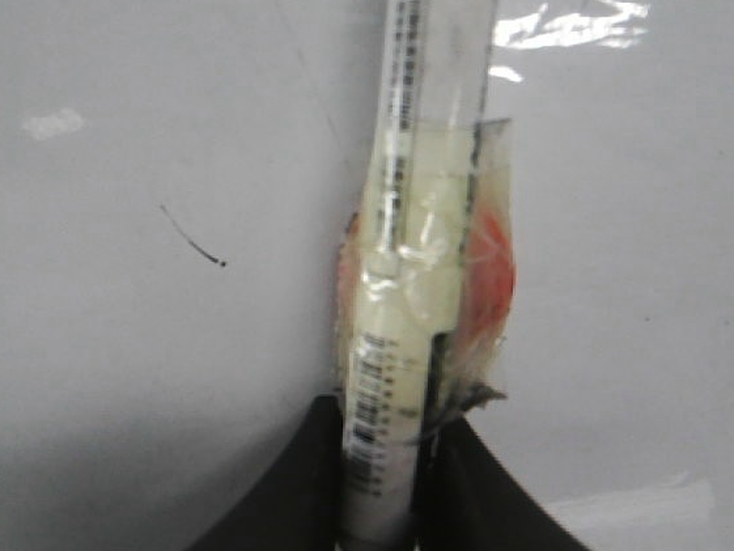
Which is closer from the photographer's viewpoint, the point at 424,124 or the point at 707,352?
the point at 424,124

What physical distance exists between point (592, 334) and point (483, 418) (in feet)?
0.088

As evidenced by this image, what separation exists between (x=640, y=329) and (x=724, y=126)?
0.040m

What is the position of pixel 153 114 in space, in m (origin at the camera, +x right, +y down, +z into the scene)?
(-0.036, -0.027, 0.109)

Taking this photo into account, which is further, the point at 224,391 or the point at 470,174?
the point at 224,391

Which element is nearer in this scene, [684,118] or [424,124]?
[424,124]

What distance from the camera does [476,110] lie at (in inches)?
3.33

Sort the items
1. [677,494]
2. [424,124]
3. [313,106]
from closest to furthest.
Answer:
[424,124], [313,106], [677,494]

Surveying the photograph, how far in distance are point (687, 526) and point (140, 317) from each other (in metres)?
0.122

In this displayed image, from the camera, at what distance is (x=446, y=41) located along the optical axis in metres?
0.081

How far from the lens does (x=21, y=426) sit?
4.98 inches

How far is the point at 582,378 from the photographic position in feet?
0.418

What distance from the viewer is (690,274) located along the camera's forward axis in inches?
4.77

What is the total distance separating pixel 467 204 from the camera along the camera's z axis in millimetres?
85

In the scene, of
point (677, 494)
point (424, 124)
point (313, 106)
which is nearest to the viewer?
point (424, 124)

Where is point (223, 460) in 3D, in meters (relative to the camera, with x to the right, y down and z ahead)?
(-0.028, 0.036, 0.130)

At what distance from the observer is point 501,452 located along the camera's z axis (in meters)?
0.132

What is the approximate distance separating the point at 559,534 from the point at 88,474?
0.095 metres

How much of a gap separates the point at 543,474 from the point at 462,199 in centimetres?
7.6

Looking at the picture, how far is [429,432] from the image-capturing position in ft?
0.317

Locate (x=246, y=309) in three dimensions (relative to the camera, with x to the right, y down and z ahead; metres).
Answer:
(-0.022, 0.006, 0.120)

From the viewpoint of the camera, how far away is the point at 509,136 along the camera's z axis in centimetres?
11.2

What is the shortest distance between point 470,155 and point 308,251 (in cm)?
4.2
